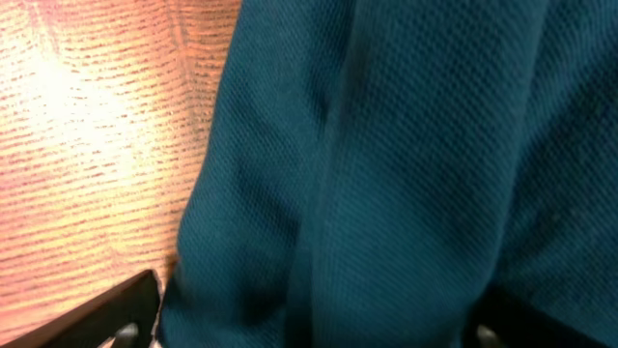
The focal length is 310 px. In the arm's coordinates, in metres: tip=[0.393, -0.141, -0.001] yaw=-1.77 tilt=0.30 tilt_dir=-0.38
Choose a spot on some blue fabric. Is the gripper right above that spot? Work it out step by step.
Blue fabric: pixel (407, 185)
Going straight down, the gripper lands at: (306, 285)
Offset right in the image: about 0.022 m
Offset up in the image: about 0.035 m
Image right, in the arm's axes = (cos(yaw), sin(yaw)) = (cos(-1.77), sin(-1.77)) = (-0.198, -0.980)
Image up, in the arm's axes = (-sin(yaw), cos(yaw)) = (0.980, -0.198)
Move = offset right * image right + offset up * image up = 0.022 * (-0.198, -0.980) + 0.035 * (0.980, -0.198) = (0.030, -0.028) m
Goal = tip + move = (0.393, -0.141) + (0.030, -0.028) = (0.423, -0.169) m
Length of the move = sqrt(0.030^2 + (-0.028)^2) = 0.041 m
Lined up (within 0.02 m)? 0.041 >= 0.02, so no
